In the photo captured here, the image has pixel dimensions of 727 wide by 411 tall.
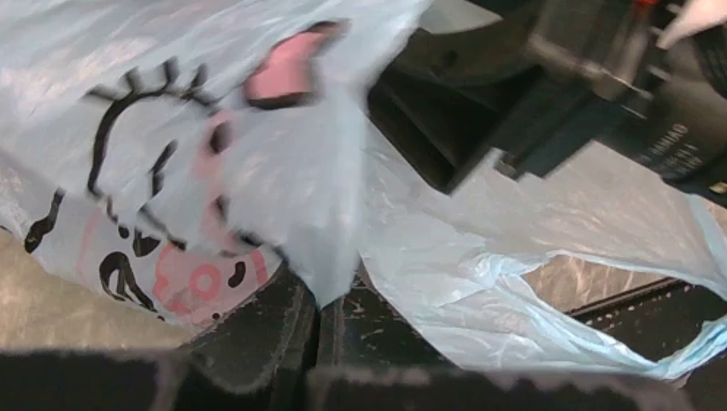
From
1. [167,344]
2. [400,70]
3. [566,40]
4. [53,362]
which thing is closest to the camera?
[53,362]

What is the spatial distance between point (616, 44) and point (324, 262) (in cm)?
8.1

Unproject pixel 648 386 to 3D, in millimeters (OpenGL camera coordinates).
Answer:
(16, -10, -35)

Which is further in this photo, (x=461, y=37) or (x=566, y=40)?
(x=461, y=37)

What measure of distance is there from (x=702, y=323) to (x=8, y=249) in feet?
1.570

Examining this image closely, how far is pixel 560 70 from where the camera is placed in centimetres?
14.0

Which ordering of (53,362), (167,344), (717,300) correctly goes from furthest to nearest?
(717,300) → (167,344) → (53,362)

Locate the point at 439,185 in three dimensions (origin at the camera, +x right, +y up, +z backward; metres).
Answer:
(0.025, 0.007, -0.207)

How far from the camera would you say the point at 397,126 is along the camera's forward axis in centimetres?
21.3

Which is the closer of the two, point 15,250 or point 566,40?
point 566,40

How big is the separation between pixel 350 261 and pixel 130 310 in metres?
0.218

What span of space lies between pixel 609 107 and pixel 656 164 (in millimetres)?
45

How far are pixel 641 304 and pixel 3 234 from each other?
41.2 centimetres

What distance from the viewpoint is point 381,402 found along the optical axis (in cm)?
3.3

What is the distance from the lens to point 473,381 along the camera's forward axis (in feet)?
0.112

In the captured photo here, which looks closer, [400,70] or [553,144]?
[553,144]

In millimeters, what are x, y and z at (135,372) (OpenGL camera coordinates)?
(-12, -9, -34)

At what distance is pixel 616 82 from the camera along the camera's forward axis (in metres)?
0.139

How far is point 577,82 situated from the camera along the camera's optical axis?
141mm

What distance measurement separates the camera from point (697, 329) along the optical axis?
0.492 metres

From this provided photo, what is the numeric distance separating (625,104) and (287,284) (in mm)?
90

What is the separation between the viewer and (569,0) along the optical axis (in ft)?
0.456

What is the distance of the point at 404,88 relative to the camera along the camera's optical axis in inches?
7.89
